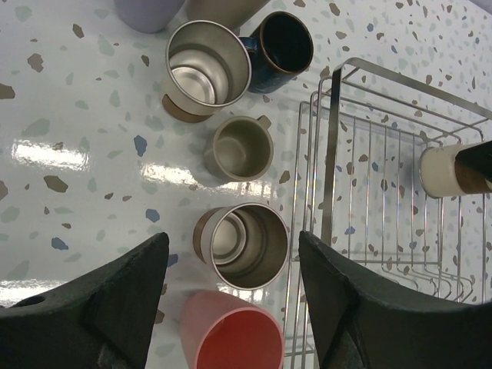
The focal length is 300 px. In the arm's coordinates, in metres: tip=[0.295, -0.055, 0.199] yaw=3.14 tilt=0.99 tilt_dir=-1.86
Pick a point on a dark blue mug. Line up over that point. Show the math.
Dark blue mug: at (279, 46)
Going straight down, the gripper lands at: (169, 223)
Offset right in the image ≈ 0.105 m
Offset up in the image ≈ 0.196 m
Image right, in the arm's axes = (cos(yaw), sin(yaw)) = (cos(3.14), sin(3.14)) = (-1.000, 0.002)
Image up, in the arm's axes = (-sin(yaw), cos(yaw)) = (-0.002, -1.000)
Move = offset right * image right + offset up * image up = 0.105 * (-1.000, 0.002) + 0.196 * (-0.002, -1.000) = (-0.105, -0.196) m
Goal = tip + move = (0.295, -0.055) + (-0.105, -0.196) = (0.190, -0.251) m
Distance to move = sqrt((-0.105)^2 + (-0.196)^2) = 0.222 m
Lined up before moving (within 0.02 m)? 0.222 >= 0.02, so no
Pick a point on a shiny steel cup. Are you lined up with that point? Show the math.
Shiny steel cup: at (240, 240)
Going straight down, the gripper lands at: (169, 223)
Offset right in the image ≈ 0.079 m
Offset up in the image ≈ -0.019 m
Image right, in the arm's axes = (cos(yaw), sin(yaw)) = (cos(3.14), sin(3.14)) = (-1.000, 0.002)
Image up, in the arm's axes = (-sin(yaw), cos(yaw)) = (-0.002, -1.000)
Move = offset right * image right + offset up * image up = 0.079 * (-1.000, 0.002) + (-0.019) * (-0.002, -1.000) = (-0.079, 0.019) m
Goal = tip + move = (0.295, -0.055) + (-0.079, 0.019) = (0.216, -0.036) m
Distance to move = sqrt((-0.079)^2 + 0.019^2) = 0.081 m
Lined up (within 0.02 m)? 0.081 >= 0.02, so no
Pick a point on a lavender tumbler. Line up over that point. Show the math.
Lavender tumbler: at (147, 15)
Going straight down, the gripper lands at: (169, 223)
Offset right in the image ≈ -0.034 m
Offset up in the image ≈ 0.195 m
Image right, in the arm's axes = (cos(yaw), sin(yaw)) = (cos(3.14), sin(3.14)) = (-1.000, 0.002)
Image up, in the arm's axes = (-sin(yaw), cos(yaw)) = (-0.002, -1.000)
Move = offset right * image right + offset up * image up = -0.034 * (-1.000, 0.002) + 0.195 * (-0.002, -1.000) = (0.034, -0.195) m
Goal = tip + move = (0.295, -0.055) + (0.034, -0.195) = (0.329, -0.250) m
Distance to move = sqrt(0.034^2 + (-0.195)^2) = 0.198 m
Lined up before moving (within 0.02 m)? 0.198 >= 0.02, so no
